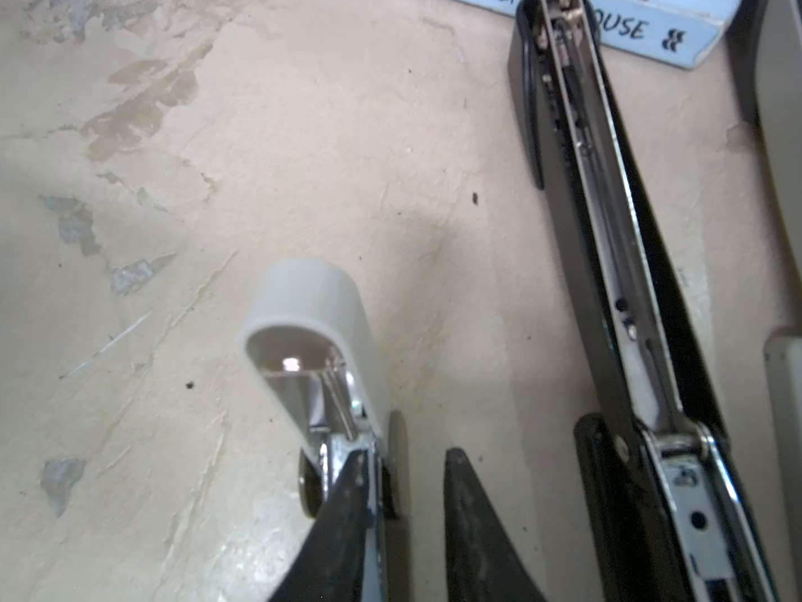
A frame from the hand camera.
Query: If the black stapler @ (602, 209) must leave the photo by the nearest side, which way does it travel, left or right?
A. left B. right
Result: B. right
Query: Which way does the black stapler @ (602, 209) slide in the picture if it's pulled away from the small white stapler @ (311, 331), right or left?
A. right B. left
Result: A. right
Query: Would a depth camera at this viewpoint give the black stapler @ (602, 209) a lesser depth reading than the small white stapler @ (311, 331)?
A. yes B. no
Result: B. no
